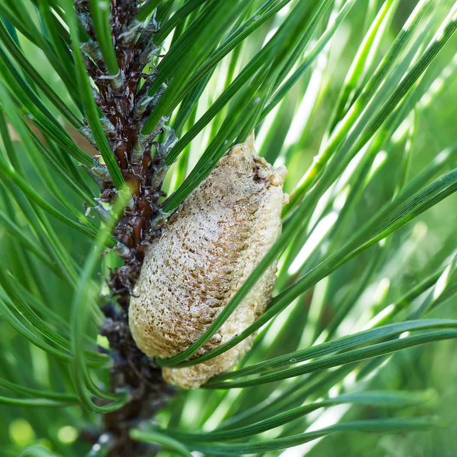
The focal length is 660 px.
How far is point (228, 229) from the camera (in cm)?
7.4
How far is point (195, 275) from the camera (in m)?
0.074
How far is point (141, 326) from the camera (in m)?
0.078
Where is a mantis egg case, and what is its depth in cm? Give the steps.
Pixel: (210, 265)
Endpoints: (164, 376), (251, 136)
Size in pixels = sqrt((251 - 164)^2 + (376 - 136)^2) = 255 px
True size ≈ 2.9 cm
Distance from the camera = focal length * true size / size in pixels = 660 * 2.9 / 255 = 7.5 cm
